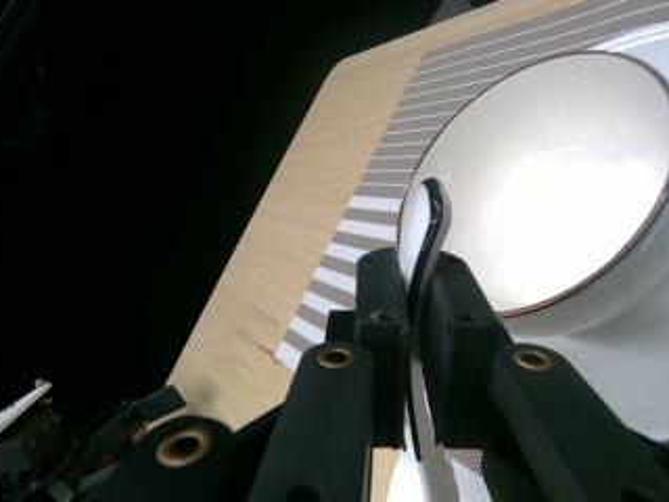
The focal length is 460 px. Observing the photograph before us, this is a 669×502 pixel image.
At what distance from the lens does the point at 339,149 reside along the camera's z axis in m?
0.457

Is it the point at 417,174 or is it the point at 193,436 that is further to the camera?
the point at 417,174

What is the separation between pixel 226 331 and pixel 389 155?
0.242 metres

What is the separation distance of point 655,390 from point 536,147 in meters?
0.111

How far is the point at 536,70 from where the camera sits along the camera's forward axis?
18.7 cm

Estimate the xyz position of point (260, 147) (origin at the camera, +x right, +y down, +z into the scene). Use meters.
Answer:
(-0.188, -0.265, 1.174)

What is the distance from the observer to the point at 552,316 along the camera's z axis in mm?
141

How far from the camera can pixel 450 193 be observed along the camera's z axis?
0.709ft

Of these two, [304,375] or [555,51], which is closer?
[304,375]

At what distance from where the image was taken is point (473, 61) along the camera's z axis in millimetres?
349

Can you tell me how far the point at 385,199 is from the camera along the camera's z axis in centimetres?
35.4

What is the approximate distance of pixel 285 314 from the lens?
39.4cm

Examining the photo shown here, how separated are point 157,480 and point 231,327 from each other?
0.423 meters

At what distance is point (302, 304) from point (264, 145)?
2.864ft

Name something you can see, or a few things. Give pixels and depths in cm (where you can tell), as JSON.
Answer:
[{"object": "bowl", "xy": [555, 176], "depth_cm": 19.7}, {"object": "spoon handle", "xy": [425, 222]}]

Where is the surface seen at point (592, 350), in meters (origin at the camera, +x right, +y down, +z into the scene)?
(0.107, 0.041, 0.181)

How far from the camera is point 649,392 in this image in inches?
6.14

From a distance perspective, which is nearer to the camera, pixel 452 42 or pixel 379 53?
pixel 452 42
